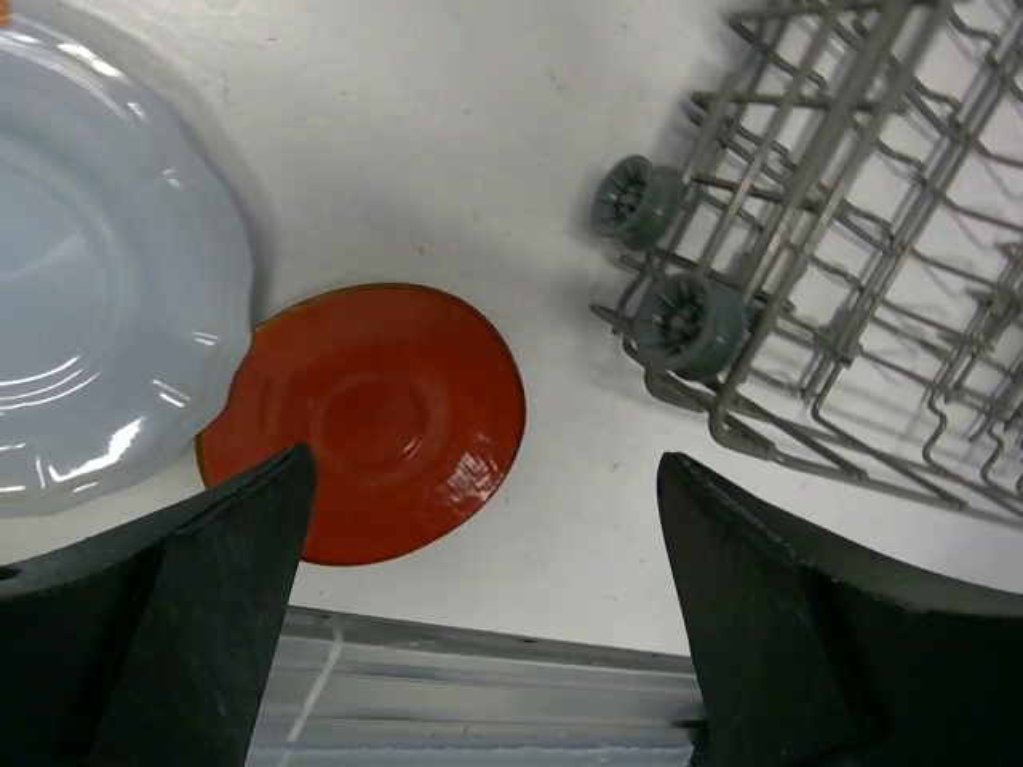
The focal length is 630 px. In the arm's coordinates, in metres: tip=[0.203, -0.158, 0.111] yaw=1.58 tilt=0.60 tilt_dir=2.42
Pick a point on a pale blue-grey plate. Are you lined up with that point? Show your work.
Pale blue-grey plate: at (96, 320)
Going straight down, the gripper lands at: (389, 337)
Gap right in the image: about -0.091 m
Gap up in the image: about 0.014 m
Image right, in the arm's axes = (cos(yaw), sin(yaw)) = (cos(1.58), sin(1.58)) = (-0.009, 1.000)
Image up, in the arm's axes = (-sin(yaw), cos(yaw)) = (-1.000, -0.009)
Move = gap right * image right + gap up * image up = -0.091 * (-0.009, 1.000) + 0.014 * (-1.000, -0.009) = (-0.013, -0.091) m
New position = tip + move = (0.203, -0.158) + (-0.013, -0.091) = (0.190, -0.249) m
Length of the move = sqrt((-0.013)^2 + (-0.091)^2) = 0.092 m
Lined up (within 0.02 m)? 0.092 >= 0.02, so no
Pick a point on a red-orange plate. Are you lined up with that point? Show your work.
Red-orange plate: at (371, 419)
Going straight down, the gripper lands at: (389, 337)
Gap right in the image: about -0.008 m
Gap up in the image: about -0.035 m
Image right, in the arm's axes = (cos(yaw), sin(yaw)) = (cos(1.58), sin(1.58)) = (-0.009, 1.000)
Image up, in the arm's axes = (-sin(yaw), cos(yaw)) = (-1.000, -0.009)
Move = gap right * image right + gap up * image up = -0.008 * (-0.009, 1.000) + (-0.035) * (-1.000, -0.009) = (0.035, -0.008) m
New position = tip + move = (0.203, -0.158) + (0.035, -0.008) = (0.238, -0.166) m
Length of the move = sqrt(0.035^2 + (-0.008)^2) = 0.036 m
Lined up (within 0.02 m)? 0.036 >= 0.02, so no
